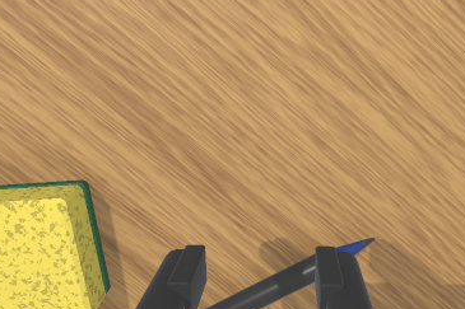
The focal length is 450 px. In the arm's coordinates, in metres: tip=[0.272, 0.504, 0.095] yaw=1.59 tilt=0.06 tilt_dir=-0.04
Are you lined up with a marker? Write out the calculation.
Marker: pixel (254, 298)
Going straight down, the gripper lands at: (268, 192)
Gap right in the image ≈ -0.007 m
Gap up in the image ≈ -0.054 m
Image right, in the arm's axes = (cos(yaw), sin(yaw)) = (cos(1.59), sin(1.59)) = (-0.019, 1.000)
Image up, in the arm's axes = (-sin(yaw), cos(yaw)) = (-1.000, -0.019)
Move = gap right × image right + gap up × image up = -0.007 × (-0.019, 1.000) + (-0.054) × (-1.000, -0.019) = (0.054, -0.006) m
Goal = tip + move = (0.272, 0.504) + (0.054, -0.006) = (0.326, 0.498) m
Distance to move = √(0.054² + (-0.006)²) = 0.054 m
Lined up (within 0.02 m)? 0.054 ≥ 0.02, so no
